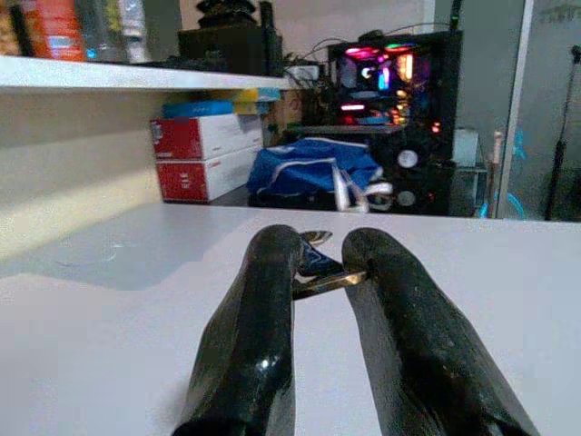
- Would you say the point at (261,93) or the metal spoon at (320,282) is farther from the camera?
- The point at (261,93)
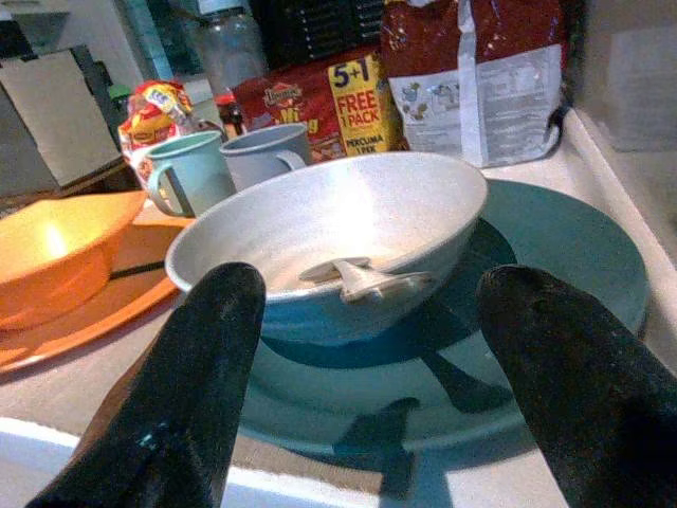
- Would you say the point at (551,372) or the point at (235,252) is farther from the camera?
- The point at (235,252)
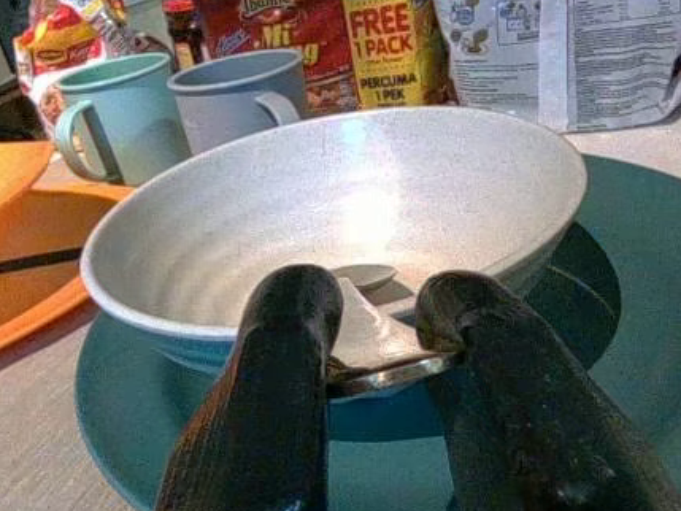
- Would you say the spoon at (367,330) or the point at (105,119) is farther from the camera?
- The point at (105,119)
